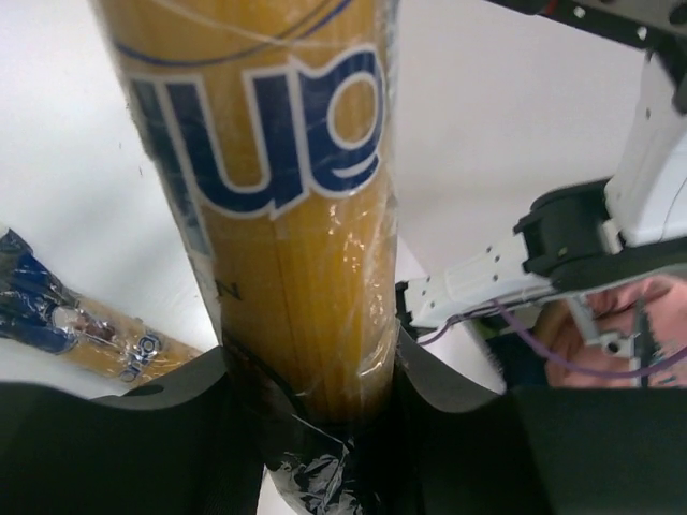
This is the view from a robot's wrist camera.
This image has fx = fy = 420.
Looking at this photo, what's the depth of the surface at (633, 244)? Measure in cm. 37.0 centimetres.
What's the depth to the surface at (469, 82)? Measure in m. 0.676 metres.
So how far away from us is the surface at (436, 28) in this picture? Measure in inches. 25.2 inches.
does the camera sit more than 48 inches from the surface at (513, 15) No.
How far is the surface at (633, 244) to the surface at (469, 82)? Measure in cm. 41.4 centimetres.
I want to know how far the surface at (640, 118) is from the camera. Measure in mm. 285 millimetres.
